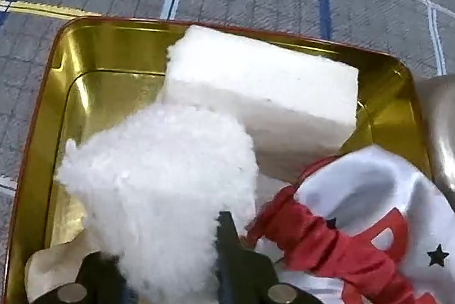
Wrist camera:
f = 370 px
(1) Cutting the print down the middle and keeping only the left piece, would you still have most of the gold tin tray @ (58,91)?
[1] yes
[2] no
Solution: 1
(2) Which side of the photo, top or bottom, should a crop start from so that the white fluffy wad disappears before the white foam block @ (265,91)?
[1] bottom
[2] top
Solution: 1
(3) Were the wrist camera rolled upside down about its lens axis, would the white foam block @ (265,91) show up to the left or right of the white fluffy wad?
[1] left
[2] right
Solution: 1
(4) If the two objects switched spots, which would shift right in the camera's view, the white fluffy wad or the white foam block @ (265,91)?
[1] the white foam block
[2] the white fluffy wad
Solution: 2
